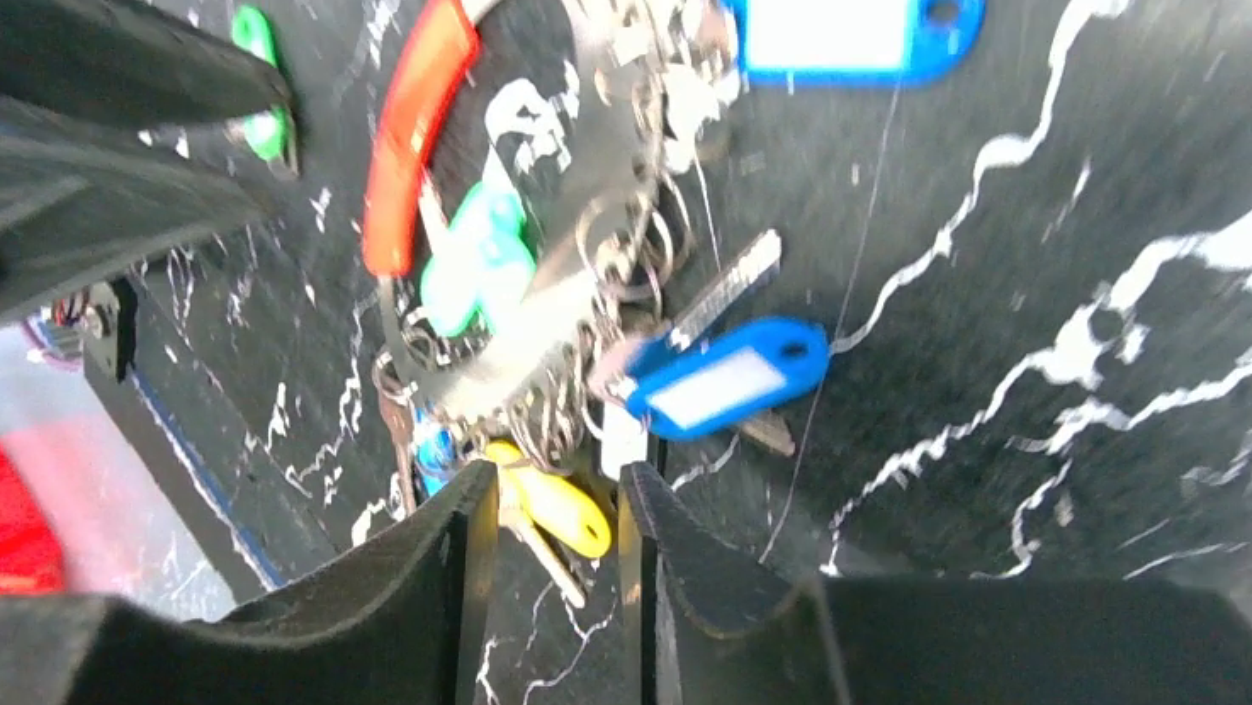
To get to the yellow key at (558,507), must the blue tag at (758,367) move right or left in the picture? left
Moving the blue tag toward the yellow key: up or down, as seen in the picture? down
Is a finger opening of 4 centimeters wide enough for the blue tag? yes
